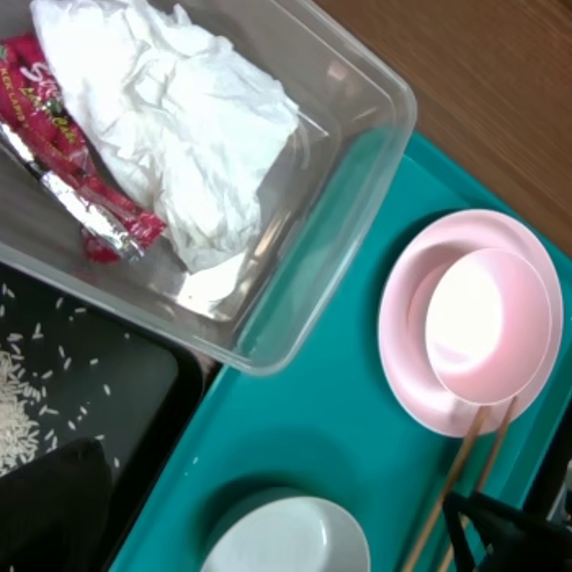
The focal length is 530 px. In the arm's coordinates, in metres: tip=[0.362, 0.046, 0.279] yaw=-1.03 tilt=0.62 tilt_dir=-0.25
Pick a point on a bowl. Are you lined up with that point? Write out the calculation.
Bowl: at (487, 319)
Spot straight below the gripper: (181, 324)
Error right in the image ≈ 0.259 m
Error up in the image ≈ -0.013 m
Image right, in the arm's axes = (cos(yaw), sin(yaw)) = (cos(-1.03), sin(-1.03)) = (0.515, -0.857)
Image up, in the arm's axes = (-sin(yaw), cos(yaw)) = (0.857, 0.515)
Move = error right · image right + error up · image up = 0.259 · (0.515, -0.857) + (-0.013) · (0.857, 0.515) = (0.122, -0.229) m
Goal = tip + move = (0.362, 0.046) + (0.122, -0.229) = (0.484, -0.183) m
Distance to move = √(0.122² + (-0.229)²) = 0.259 m
Lined up (within 0.02 m)? 0.259 ≥ 0.02, so no
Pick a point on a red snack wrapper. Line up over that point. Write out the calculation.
Red snack wrapper: at (0, 71)
Spot straight below the gripper: (181, 324)
Error right in the image ≈ -0.088 m
Error up in the image ≈ 0.132 m
Image right, in the arm's axes = (cos(yaw), sin(yaw)) = (cos(-1.03), sin(-1.03)) = (0.515, -0.857)
Image up, in the arm's axes = (-sin(yaw), cos(yaw)) = (0.857, 0.515)
Move = error right · image right + error up · image up = -0.088 · (0.515, -0.857) + 0.132 · (0.857, 0.515) = (0.068, 0.143) m
Goal = tip + move = (0.362, 0.046) + (0.068, 0.143) = (0.430, 0.189) m
Distance to move = √(0.068² + 0.143²) = 0.158 m
Lined up already (within 0.02 m)? 0.158 ≥ 0.02, so no
